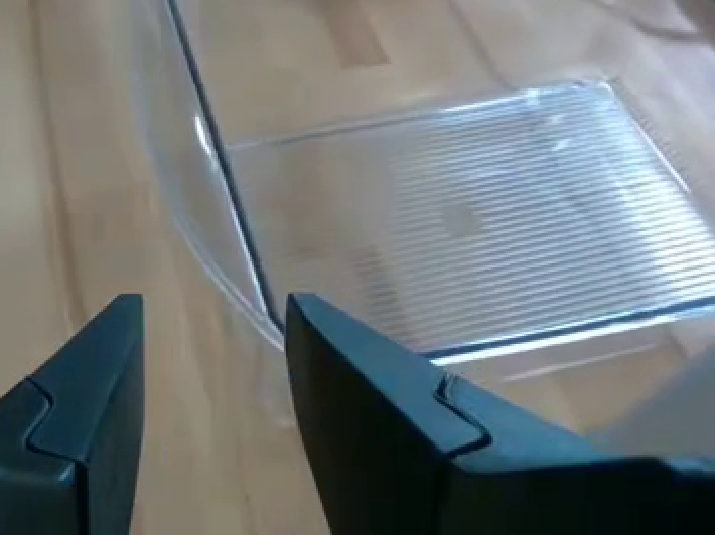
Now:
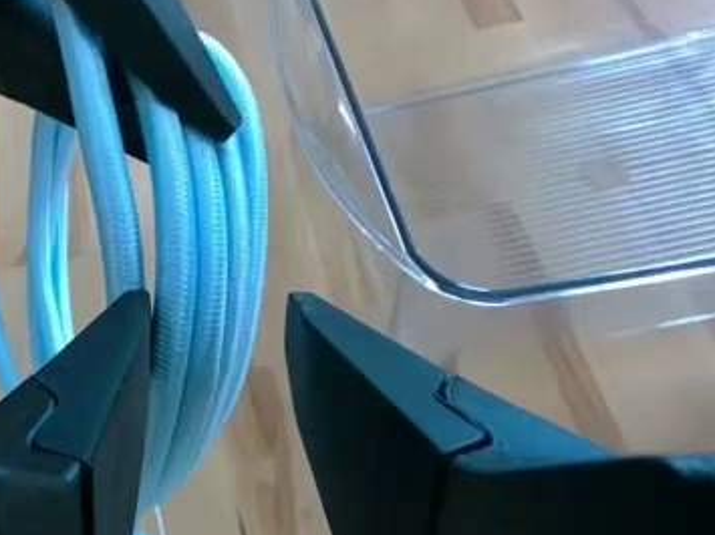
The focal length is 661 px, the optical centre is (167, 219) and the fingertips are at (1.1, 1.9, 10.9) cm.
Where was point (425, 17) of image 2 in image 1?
[295, 53]
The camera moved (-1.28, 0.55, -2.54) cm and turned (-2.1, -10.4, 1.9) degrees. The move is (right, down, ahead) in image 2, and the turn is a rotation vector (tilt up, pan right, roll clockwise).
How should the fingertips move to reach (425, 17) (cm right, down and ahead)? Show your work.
Match in image 1: (295, 53)
Lens distortion: small
Without the rotation = (295, 53) rotated by (2.1, 10.4, -1.9) degrees = (421, 11)
Disparity in y = 11 − 17 = -6 px, too small to triangulate
Estimated depth ≈ 32.2 cm
Right of the camera ≈ 12.7 cm
Down from the camera ≈ -10.0 cm
Offset = (right, down, depth) − fingertips = (12.7, -10.0, 32.2) − (1.1, 1.9, 10.9) = (11.6, -11.9, 21.3) cm
Between the fingers? no
